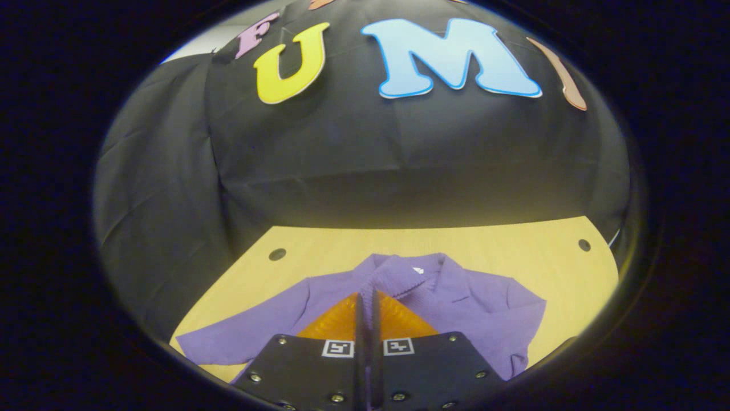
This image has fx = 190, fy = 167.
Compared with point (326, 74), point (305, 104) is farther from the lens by fifty-four millimetres.
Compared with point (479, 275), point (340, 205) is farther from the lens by two hundred twenty-three millimetres.
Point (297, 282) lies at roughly three hundred thirty-five millimetres from the camera.
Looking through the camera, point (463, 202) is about three hundred eighty-two millimetres away.
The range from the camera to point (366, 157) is three hundred ninety-seven millimetres.
